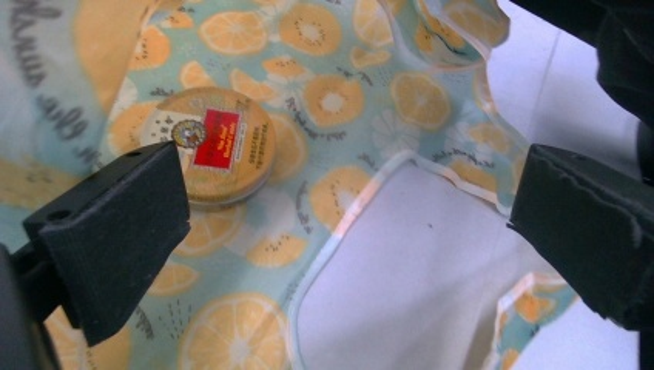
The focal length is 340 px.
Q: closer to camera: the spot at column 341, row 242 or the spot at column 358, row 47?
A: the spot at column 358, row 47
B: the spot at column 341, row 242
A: B
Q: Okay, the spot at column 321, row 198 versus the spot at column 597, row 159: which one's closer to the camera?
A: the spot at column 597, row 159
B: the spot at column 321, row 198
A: B
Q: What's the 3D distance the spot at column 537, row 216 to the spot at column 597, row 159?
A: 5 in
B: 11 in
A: B
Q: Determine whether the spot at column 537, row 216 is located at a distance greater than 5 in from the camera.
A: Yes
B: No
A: B
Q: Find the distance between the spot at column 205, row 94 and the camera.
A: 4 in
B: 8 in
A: B
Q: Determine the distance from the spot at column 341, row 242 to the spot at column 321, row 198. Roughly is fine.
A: 1 in
